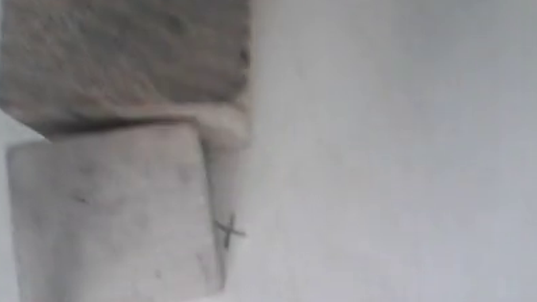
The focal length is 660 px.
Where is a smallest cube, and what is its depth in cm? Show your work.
Location: (114, 225)
Opposite edges: (12, 236), (212, 208)
Span in pixels = √((212 − 12)² + (236 − 208)²) = 202 px
Actual span ≈ 4.0 cm
Distance = focal length × actual span / span in pixels = 660 × 4.0 / 202 = 13.1 cm
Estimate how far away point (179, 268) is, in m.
0.133
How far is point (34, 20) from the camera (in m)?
0.128
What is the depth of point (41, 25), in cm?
12.8
